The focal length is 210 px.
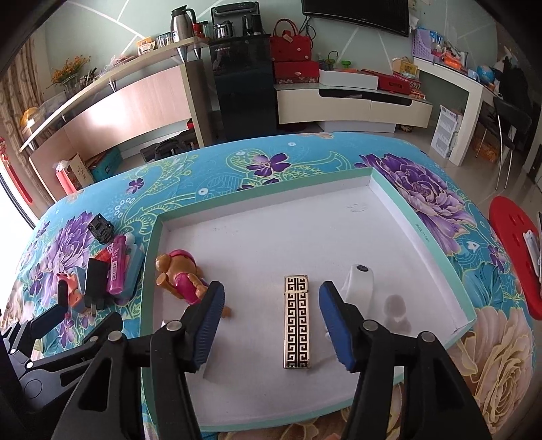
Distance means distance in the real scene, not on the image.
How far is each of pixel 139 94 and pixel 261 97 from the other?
815 millimetres

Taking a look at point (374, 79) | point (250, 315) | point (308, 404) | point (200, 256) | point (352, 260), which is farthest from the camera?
point (374, 79)

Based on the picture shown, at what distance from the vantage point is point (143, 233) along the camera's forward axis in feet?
0.836

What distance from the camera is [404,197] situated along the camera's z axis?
0.810ft

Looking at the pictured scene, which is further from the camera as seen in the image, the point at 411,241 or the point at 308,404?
the point at 411,241

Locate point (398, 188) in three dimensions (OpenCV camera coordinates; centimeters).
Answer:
(18.9, -6.6, 25.9)

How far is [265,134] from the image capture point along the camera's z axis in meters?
1.183

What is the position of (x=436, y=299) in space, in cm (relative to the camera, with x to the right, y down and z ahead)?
(17.0, 6.8, 15.5)

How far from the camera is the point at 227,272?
0.668 ft

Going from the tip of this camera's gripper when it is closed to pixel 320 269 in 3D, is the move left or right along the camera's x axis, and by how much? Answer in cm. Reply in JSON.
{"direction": "right", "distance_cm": 4.8}

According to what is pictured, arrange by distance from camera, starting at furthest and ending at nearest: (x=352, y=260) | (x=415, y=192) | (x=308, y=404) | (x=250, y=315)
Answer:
(x=415, y=192) > (x=352, y=260) > (x=250, y=315) > (x=308, y=404)

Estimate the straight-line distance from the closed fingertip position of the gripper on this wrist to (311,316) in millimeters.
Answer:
63

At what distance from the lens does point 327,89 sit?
1023 mm

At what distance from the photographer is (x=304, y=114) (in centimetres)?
113.5

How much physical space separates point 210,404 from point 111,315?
0.358ft

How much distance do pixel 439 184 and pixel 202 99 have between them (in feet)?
3.812

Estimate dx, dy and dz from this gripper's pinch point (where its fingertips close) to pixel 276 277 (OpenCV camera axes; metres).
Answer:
(0.006, 0.006, 0.066)

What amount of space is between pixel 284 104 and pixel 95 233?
1191mm

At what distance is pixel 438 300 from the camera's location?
0.153m

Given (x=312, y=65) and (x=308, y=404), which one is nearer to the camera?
(x=308, y=404)

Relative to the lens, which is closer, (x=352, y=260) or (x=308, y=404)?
(x=308, y=404)

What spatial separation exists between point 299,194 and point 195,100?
34.00 inches

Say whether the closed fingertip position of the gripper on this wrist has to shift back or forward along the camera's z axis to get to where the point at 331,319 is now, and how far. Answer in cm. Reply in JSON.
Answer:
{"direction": "back", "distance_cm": 3.5}

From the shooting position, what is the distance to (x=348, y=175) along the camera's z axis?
0.828ft

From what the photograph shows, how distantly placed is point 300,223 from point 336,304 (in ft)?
0.490

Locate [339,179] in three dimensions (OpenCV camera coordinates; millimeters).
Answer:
(91, -69, 254)

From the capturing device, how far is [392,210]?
8.99 inches
